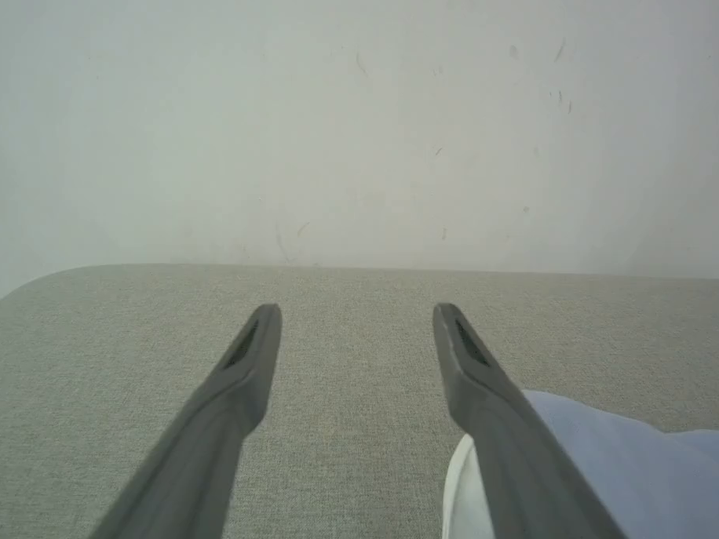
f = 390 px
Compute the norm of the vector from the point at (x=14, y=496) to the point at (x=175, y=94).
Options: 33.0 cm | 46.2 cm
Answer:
46.2 cm
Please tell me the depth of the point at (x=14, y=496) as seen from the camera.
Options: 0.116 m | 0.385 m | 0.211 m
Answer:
0.211 m
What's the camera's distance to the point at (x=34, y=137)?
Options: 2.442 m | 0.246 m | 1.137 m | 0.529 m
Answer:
0.529 m
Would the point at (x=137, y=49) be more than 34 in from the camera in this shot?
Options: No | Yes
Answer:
No
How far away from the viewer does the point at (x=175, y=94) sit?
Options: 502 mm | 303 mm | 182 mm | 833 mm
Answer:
502 mm
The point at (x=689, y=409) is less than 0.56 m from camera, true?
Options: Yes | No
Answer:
Yes
